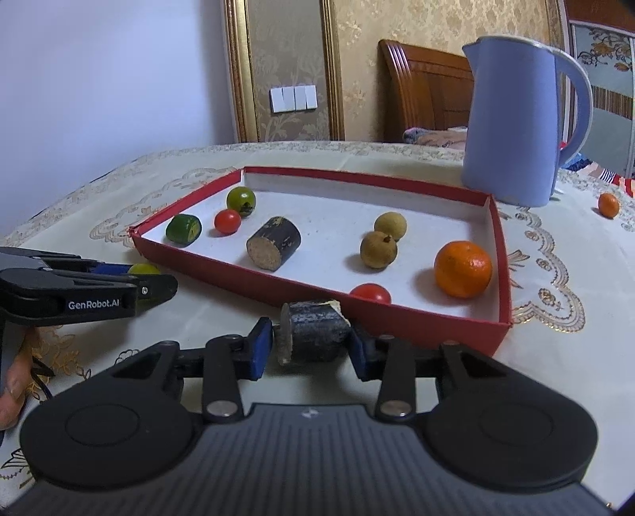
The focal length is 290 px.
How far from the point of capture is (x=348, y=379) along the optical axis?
0.493 ft

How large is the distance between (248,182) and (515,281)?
34.2cm

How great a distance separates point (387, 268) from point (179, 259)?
171 mm

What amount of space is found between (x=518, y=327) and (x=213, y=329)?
0.212 m

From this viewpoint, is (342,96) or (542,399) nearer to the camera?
(542,399)

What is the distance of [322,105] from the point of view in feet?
3.398

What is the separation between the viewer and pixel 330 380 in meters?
0.151

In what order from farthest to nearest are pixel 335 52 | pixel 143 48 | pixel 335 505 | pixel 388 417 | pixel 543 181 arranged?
pixel 335 52 > pixel 143 48 > pixel 543 181 > pixel 388 417 > pixel 335 505

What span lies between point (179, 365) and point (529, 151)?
1.395ft

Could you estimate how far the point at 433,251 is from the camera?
245 millimetres

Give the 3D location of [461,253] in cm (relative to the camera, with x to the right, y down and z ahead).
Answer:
(10.6, 0.2, 18.6)

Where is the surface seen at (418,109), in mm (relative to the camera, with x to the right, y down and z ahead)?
(471, -609, 1104)

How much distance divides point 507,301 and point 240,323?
6.79 inches

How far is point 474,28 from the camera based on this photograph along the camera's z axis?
113.5 cm

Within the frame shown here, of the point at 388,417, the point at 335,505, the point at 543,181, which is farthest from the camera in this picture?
the point at 543,181

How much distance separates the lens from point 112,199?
0.478 metres

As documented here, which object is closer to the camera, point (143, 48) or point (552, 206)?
point (552, 206)

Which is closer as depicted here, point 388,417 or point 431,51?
point 388,417

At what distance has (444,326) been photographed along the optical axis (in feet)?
0.463

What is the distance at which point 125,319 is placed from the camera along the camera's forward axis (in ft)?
0.654

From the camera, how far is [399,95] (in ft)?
3.460

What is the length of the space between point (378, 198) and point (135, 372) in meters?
0.301

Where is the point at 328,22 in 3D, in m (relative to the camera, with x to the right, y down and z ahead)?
(0.074, -0.857, 0.865)
